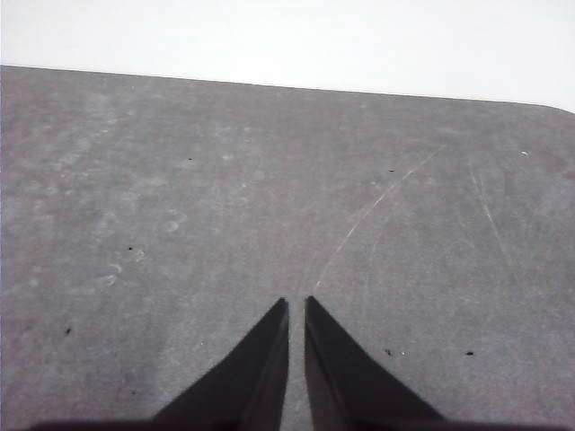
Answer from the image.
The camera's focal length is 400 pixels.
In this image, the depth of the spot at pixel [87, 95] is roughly 22.6 inches.
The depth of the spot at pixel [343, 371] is 3.2 inches.
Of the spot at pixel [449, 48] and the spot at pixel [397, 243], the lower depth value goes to the spot at pixel [397, 243].
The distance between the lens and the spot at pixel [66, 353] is 9.2 inches.
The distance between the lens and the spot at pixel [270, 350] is 3.5 inches.
